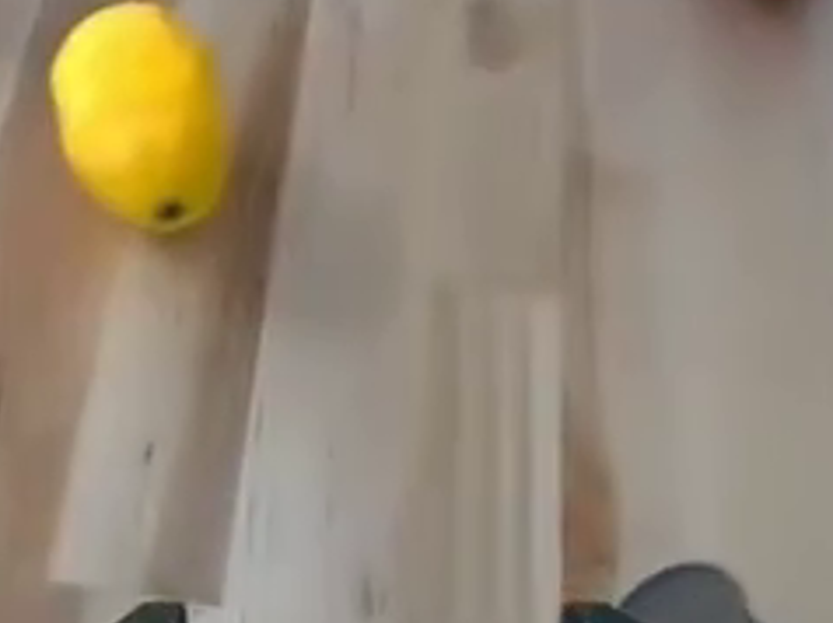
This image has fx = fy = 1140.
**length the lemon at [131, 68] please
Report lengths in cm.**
6.3 centimeters

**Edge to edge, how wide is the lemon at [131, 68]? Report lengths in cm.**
4.4 centimeters

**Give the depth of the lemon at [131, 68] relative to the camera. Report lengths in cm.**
30.1 centimeters

